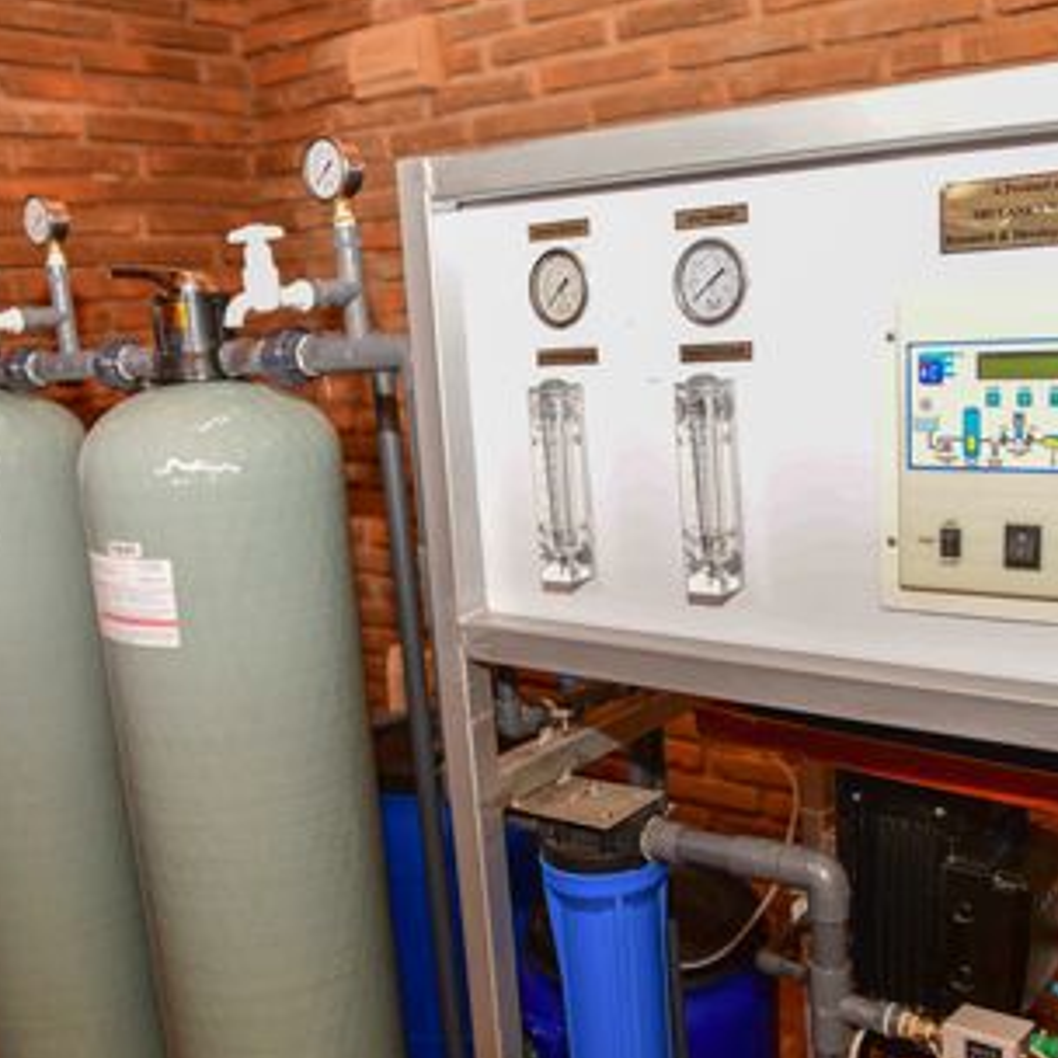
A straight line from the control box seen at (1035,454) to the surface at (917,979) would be 0.71 m long.
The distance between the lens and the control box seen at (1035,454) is 1.70 m.
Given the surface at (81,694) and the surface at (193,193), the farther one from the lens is the surface at (193,193).
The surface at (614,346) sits 1.91 m from the camera.
